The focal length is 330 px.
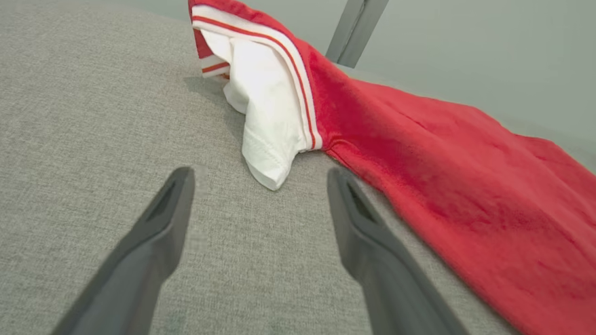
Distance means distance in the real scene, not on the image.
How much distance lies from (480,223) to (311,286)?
120 millimetres

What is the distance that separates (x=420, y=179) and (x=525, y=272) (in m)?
0.079

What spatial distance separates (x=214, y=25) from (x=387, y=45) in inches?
22.87

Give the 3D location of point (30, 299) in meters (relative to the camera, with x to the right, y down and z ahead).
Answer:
(-0.113, 0.057, 0.125)

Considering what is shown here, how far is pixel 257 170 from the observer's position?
0.212 metres

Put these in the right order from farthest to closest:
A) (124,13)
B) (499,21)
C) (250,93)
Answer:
1. (499,21)
2. (124,13)
3. (250,93)

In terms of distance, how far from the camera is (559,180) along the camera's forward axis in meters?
0.327

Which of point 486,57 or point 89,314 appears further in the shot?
point 486,57

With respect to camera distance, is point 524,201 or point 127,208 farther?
point 524,201

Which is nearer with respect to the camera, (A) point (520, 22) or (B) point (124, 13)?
(B) point (124, 13)

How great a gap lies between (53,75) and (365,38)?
0.622 m

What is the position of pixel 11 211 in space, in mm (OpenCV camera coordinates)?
(-141, 23, 144)

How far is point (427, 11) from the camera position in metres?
0.690

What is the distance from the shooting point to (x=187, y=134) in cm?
22.3

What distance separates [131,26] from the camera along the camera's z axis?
0.323m

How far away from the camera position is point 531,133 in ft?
1.507

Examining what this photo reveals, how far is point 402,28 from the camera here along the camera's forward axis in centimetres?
70.6

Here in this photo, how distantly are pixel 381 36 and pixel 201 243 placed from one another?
0.666 meters

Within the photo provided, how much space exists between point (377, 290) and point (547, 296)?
0.618 feet

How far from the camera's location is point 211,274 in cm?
16.2

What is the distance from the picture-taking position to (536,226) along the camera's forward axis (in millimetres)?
219

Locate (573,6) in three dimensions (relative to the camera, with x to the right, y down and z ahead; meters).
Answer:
(0.563, -0.330, 0.716)

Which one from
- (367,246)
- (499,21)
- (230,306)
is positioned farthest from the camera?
(499,21)
